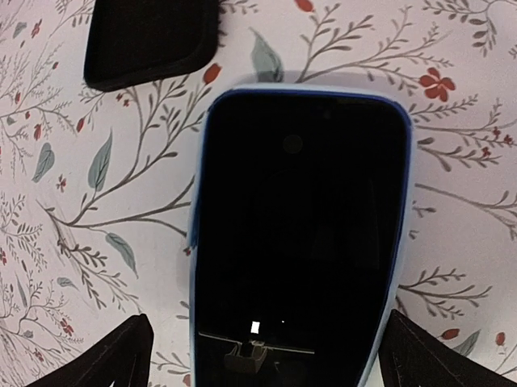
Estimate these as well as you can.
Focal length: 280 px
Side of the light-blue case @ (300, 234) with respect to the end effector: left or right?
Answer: right
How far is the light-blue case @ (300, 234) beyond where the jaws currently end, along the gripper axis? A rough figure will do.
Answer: about 2 cm
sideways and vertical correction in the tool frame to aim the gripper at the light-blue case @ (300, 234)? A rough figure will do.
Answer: right by 1 cm / up by 3 cm
